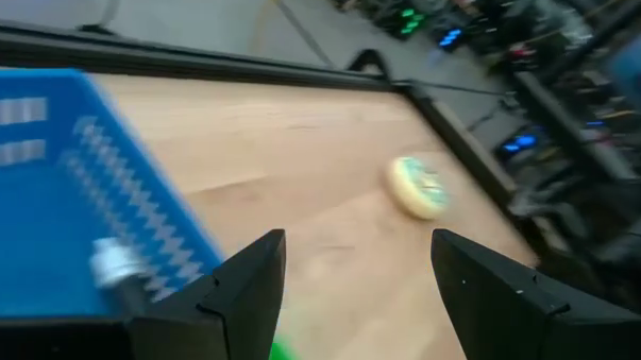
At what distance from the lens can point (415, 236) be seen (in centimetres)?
37.1

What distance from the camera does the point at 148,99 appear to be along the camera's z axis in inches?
10.38

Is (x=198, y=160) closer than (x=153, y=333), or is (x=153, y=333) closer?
(x=153, y=333)

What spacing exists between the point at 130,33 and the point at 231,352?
6.141ft

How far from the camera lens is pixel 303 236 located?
0.273m

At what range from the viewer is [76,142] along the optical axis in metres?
0.184

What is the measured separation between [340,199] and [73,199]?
211 mm

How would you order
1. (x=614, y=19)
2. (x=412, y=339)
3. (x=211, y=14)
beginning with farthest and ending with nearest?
1. (x=211, y=14)
2. (x=614, y=19)
3. (x=412, y=339)

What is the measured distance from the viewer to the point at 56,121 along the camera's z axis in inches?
6.88

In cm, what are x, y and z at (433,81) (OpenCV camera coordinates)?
(133.7, -117.2, 405.3)

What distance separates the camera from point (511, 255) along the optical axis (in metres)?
0.491

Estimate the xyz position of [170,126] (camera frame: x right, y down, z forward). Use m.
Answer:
(-0.113, -0.040, 0.260)

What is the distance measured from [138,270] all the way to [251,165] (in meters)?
0.135

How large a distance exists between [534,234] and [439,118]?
0.251m

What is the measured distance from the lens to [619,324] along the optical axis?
1.80 inches

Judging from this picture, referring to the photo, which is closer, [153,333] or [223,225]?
[153,333]

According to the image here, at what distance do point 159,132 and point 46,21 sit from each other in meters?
1.556

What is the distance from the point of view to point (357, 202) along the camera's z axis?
1.132 feet

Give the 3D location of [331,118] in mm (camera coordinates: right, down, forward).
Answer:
(13, -75, 419)

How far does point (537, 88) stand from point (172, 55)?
3.253 feet

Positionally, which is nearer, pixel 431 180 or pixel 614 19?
pixel 431 180

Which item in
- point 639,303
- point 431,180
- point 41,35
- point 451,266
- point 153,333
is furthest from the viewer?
point 431,180

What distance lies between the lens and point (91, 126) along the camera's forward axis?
175 millimetres
